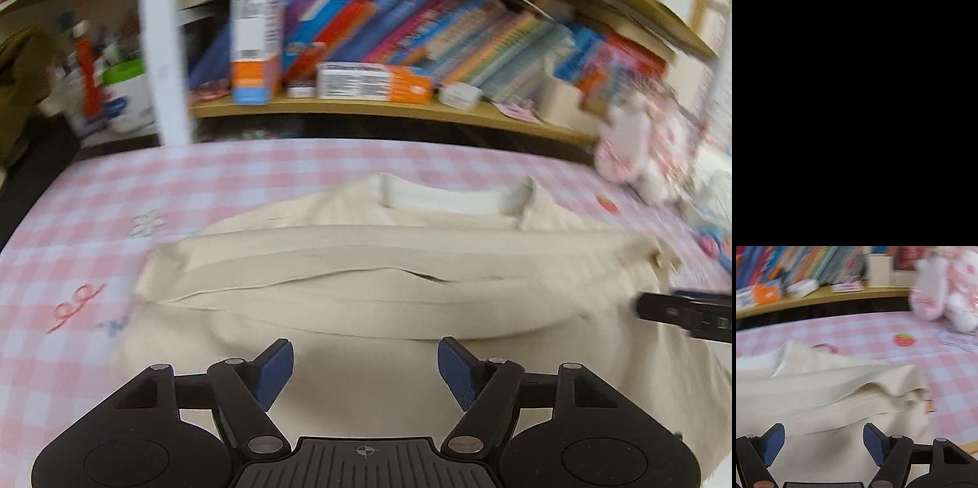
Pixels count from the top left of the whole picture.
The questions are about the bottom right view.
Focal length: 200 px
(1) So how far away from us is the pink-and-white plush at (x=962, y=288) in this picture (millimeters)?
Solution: 315 millimetres
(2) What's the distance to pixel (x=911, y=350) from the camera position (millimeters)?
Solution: 327 millimetres
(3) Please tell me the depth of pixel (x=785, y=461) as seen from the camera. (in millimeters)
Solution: 187 millimetres
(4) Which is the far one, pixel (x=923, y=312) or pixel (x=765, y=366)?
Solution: pixel (x=923, y=312)
